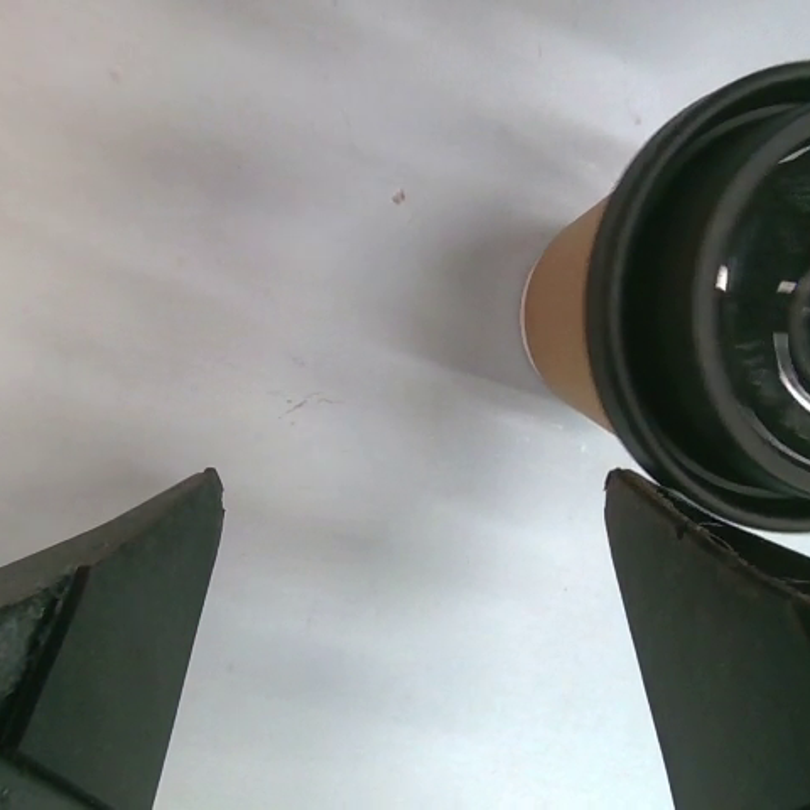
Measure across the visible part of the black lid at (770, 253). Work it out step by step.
Real size ≈ 8.0 cm
Opposite edges: (770, 71), (770, 527)
Apparent size = 527 − 71 = 456 px
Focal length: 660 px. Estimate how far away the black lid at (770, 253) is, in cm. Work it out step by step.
Distance from the camera = focal length × real size ÷ apparent size = 660 × 8.0 ÷ 456 = 11.6 cm
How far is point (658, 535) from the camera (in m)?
0.116
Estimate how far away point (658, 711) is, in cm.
11.8
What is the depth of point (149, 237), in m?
0.193
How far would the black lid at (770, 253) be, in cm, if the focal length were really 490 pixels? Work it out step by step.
Distance from the camera = focal length × real size ÷ apparent size = 490 × 8.0 ÷ 456 = 8.6 cm
